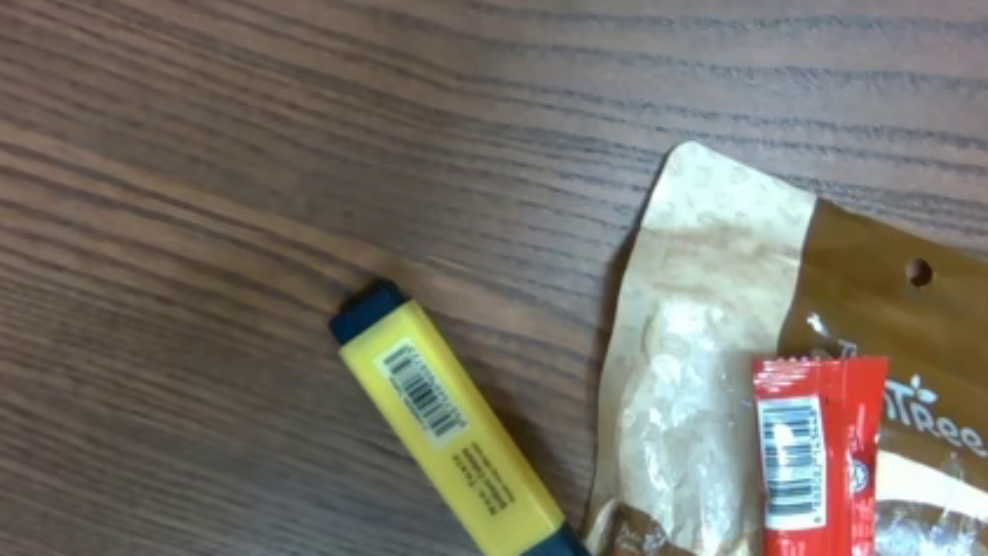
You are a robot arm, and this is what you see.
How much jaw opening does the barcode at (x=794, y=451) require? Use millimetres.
15 millimeters

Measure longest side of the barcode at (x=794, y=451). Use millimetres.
32 millimeters

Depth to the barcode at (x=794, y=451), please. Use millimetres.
187 millimeters

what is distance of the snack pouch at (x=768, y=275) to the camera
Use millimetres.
205 millimeters

